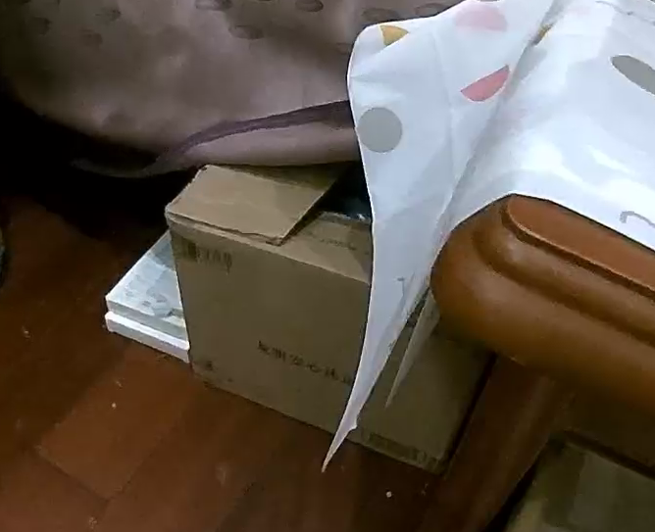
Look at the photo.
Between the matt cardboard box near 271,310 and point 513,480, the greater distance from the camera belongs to the matt cardboard box near 271,310.
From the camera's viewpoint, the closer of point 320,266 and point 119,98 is point 320,266.
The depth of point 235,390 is 26.3 inches.
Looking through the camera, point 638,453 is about 7.1 inches away.
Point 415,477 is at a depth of 24.1 inches.
